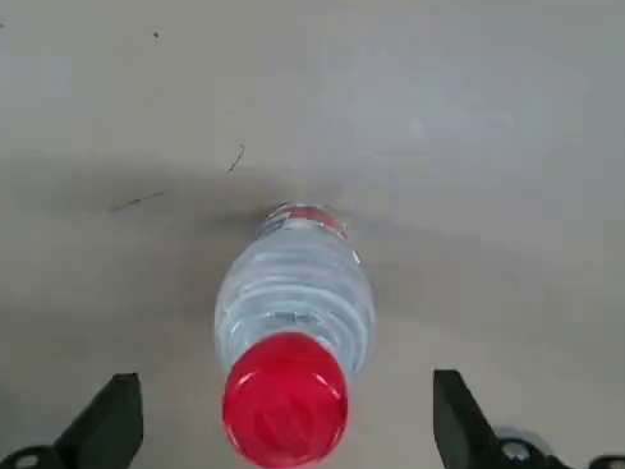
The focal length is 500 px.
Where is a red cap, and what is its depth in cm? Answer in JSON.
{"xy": [284, 396], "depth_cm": 12.3}
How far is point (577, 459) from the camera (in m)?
0.348
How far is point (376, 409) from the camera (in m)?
0.346
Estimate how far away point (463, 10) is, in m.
0.315
